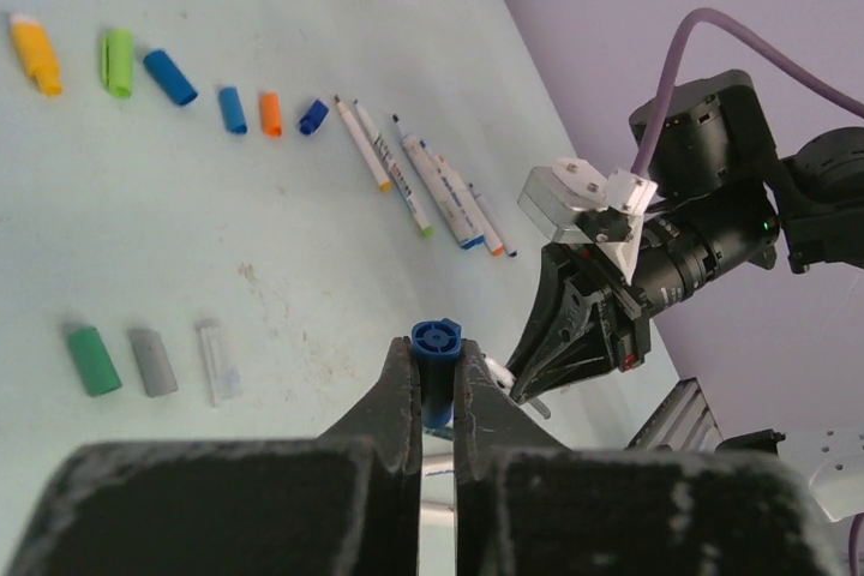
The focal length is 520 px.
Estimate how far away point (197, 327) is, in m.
0.276
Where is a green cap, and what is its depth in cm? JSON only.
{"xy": [87, 347], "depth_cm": 22.8}
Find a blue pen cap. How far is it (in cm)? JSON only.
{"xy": [160, 66], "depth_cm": 30.4}
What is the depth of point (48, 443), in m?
0.213
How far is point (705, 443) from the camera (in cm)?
72.2
